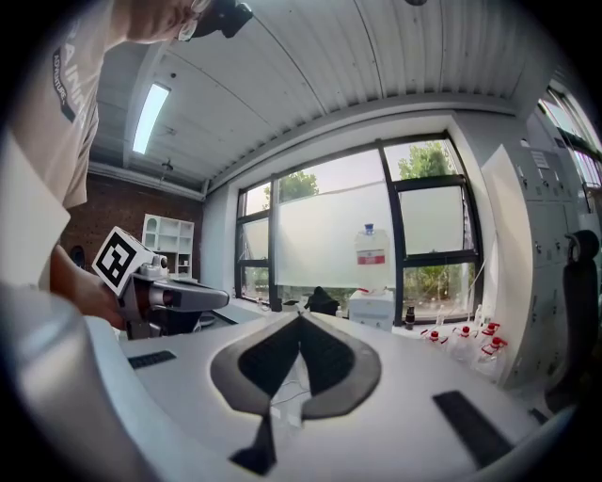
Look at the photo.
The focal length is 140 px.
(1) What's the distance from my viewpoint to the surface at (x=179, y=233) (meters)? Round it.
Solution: 2.3 m
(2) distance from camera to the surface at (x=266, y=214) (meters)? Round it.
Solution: 2.3 m
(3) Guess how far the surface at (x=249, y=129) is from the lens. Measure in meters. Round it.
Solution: 1.6 m
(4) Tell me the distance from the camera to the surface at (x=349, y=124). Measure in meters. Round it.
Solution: 1.4 m
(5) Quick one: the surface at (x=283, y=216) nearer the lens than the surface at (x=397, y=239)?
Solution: no
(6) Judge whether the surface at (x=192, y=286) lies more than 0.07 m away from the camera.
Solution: yes
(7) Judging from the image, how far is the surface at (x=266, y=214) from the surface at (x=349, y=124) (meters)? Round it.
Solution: 1.8 m
